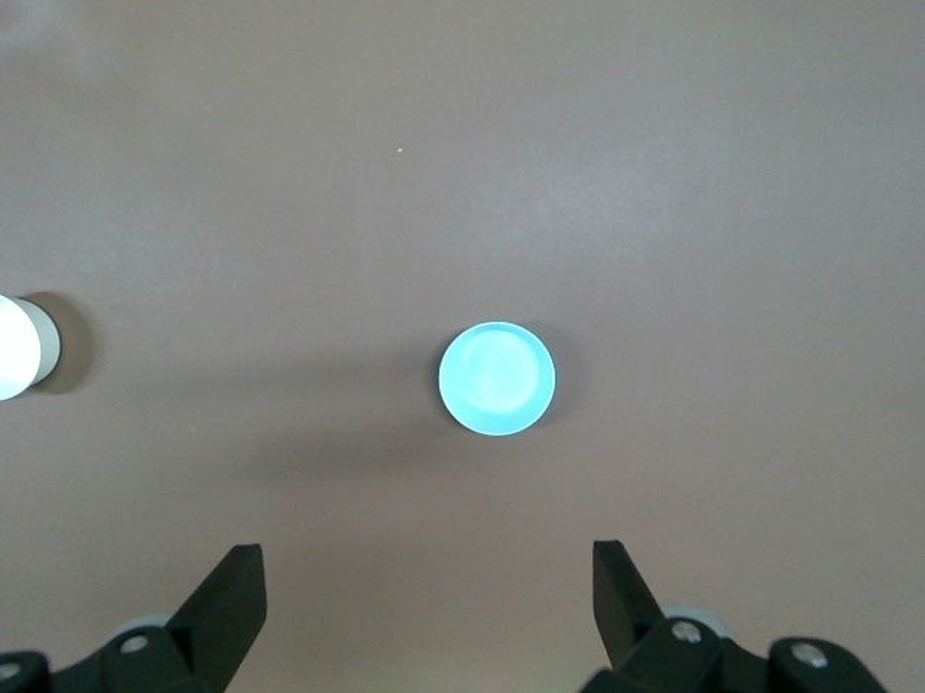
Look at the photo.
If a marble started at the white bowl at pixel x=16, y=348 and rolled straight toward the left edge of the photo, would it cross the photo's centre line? no
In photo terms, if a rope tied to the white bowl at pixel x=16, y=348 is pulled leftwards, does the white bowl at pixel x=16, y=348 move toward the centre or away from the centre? away from the centre
